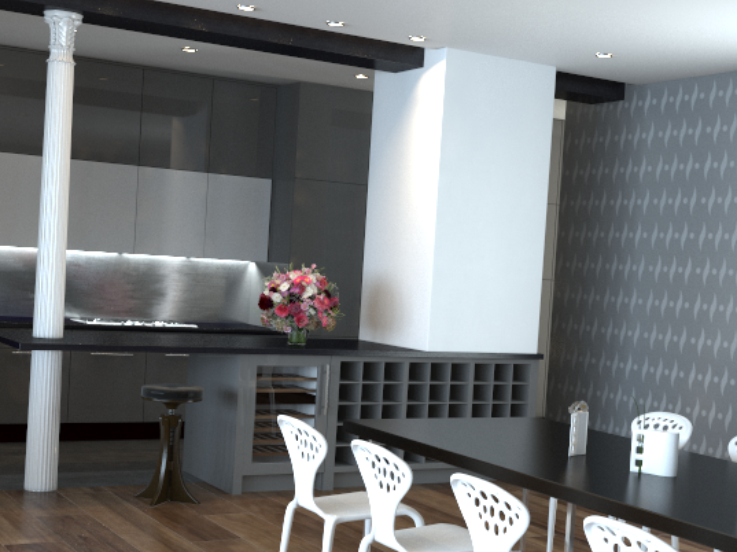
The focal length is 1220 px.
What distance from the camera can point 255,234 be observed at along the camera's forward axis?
34.6ft

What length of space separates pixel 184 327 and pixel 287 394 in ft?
7.40

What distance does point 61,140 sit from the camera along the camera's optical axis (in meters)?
7.47

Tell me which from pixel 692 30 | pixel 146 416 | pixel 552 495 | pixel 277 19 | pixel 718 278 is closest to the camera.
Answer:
pixel 552 495

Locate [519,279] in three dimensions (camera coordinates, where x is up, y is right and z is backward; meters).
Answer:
(-0.02, 1.08, -8.64)

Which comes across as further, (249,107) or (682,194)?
(249,107)

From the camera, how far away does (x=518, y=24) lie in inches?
289

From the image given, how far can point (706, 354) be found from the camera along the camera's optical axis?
8466mm

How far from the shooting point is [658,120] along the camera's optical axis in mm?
9040

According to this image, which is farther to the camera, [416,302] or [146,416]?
[146,416]

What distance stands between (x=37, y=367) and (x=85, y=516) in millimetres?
1102

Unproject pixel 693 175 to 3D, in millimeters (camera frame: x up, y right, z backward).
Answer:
(725, 2337, -8678)

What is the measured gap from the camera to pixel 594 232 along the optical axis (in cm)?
962

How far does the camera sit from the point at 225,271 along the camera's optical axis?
1083cm

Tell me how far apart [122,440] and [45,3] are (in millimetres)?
3753

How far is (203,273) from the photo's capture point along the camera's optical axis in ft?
35.2

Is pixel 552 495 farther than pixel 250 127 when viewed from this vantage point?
No

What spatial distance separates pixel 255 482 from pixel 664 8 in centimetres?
383

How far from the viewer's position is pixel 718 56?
25.9ft

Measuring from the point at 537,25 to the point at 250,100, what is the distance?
147 inches

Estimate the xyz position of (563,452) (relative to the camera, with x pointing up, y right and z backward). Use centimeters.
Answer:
(-78, 86, -530)

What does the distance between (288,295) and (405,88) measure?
1812 mm

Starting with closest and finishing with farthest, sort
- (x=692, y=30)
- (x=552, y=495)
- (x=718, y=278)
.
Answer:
(x=552, y=495) < (x=692, y=30) < (x=718, y=278)
